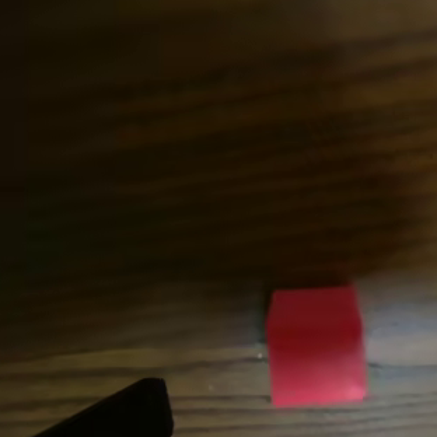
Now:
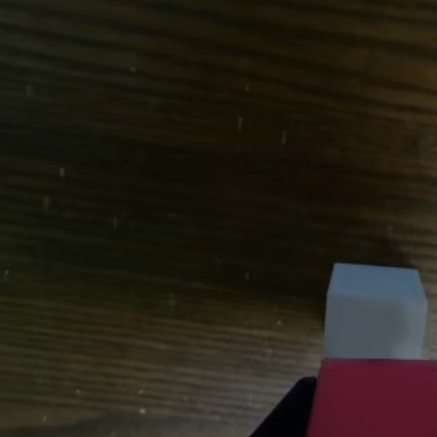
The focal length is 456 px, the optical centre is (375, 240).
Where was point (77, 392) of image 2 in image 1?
out of view
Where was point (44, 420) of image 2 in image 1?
out of view
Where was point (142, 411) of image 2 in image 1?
out of view
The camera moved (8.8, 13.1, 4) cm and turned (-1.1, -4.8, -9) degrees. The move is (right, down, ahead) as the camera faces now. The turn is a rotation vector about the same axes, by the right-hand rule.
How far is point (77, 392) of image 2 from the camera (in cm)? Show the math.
In image 1: out of view, so can't triangulate
Depth by eye ≈ 14.8 cm
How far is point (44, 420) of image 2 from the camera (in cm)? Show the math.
In image 1: out of view, so can't triangulate
Depth by eye ≈ 15.0 cm
